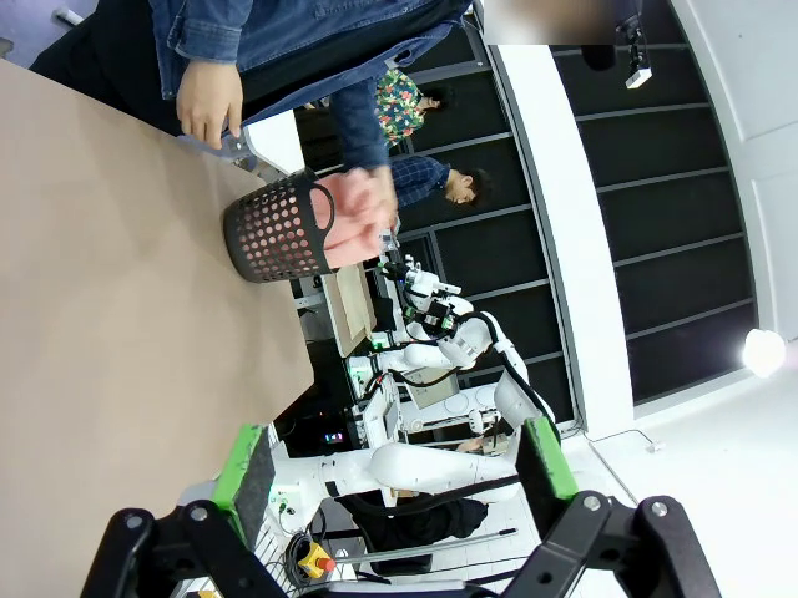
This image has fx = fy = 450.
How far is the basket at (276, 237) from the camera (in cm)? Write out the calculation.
Actual size: about 20.2 cm
Edge pixels: (272, 183), (289, 278)
Size in pixels = sqrt((289 - 272)^2 + (278 - 183)^2) = 97 px
Depth = focal length * actual size / size in pixels = 450 * 20.2 / 97 = 93.7 cm
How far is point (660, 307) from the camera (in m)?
4.499
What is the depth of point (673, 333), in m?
4.516
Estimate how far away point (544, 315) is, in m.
4.904
